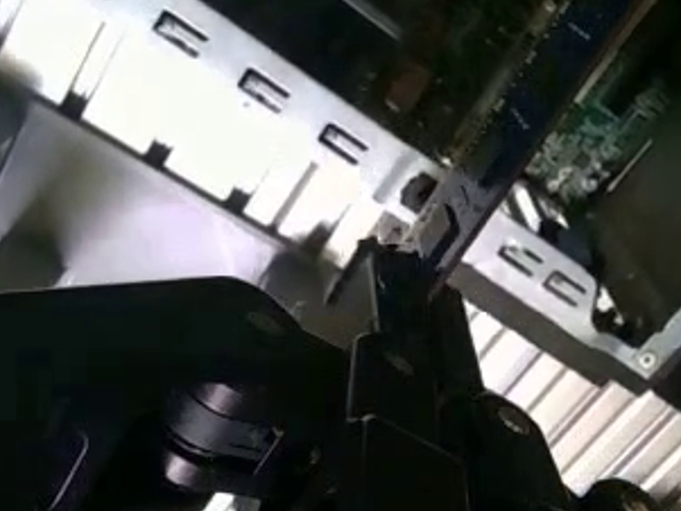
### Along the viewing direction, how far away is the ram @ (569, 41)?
approx. 5.8 in

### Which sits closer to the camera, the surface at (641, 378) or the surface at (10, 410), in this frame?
the surface at (10, 410)

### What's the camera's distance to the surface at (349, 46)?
approx. 9.1 in

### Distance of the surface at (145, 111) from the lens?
approx. 15.3 in

